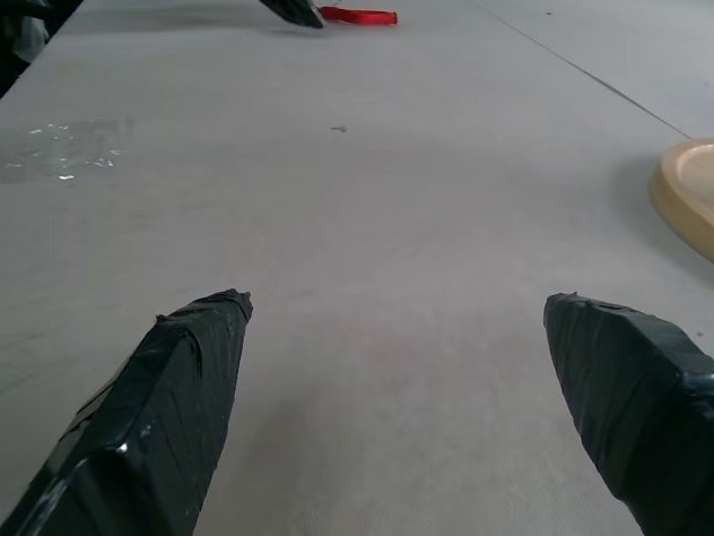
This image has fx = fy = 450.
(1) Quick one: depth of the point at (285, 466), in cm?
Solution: Somewhere near 11.1 centimetres.
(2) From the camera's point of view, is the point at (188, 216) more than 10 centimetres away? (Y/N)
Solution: Y
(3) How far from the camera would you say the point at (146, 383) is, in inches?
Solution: It's roughly 2.4 inches from the lens.
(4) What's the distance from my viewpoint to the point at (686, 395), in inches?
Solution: Roughly 2.3 inches from the viewpoint.
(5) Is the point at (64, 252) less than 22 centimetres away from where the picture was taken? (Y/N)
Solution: Y
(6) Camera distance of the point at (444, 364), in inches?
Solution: Its depth is about 5.4 inches.
